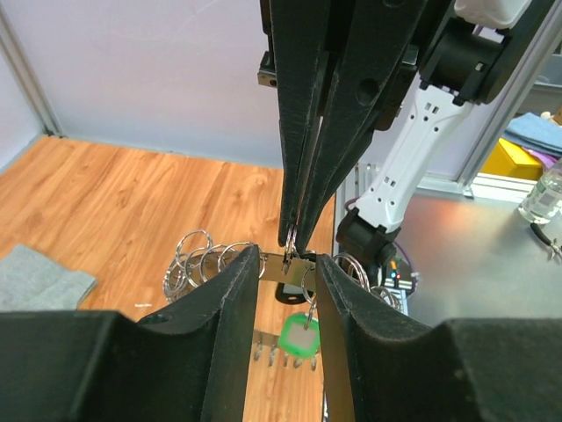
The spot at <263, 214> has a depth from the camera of 695 millimetres.
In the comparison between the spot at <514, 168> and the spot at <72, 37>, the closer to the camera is the spot at <72, 37>.
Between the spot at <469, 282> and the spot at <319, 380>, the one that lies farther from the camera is the spot at <469, 282>.
